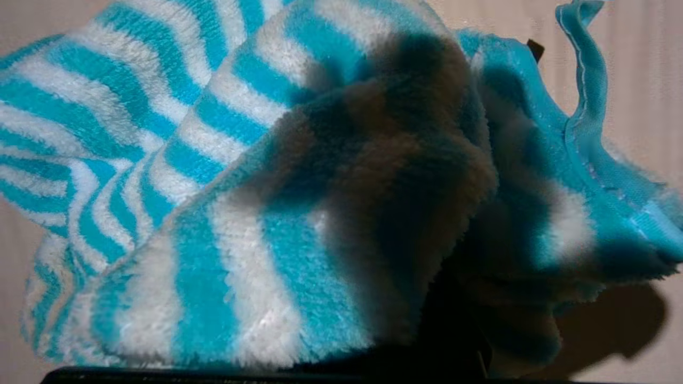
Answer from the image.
spatial distance the surface at [6, 327] to the surface at [31, 17]:
17.5 cm.
sensor-to-surface at [6, 316] distance:
20.0 cm.
depth at the surface at [6, 327]:
20.2 cm.
the surface at [55, 28] z distance from camera:
16.5 cm.
estimated 3D distance, the surface at [6, 316] to the surface at [6, 237]:
5.1 cm.
the surface at [6, 237] z-depth:
18.8 cm.
depth at the surface at [31, 17]:
16.5 cm.
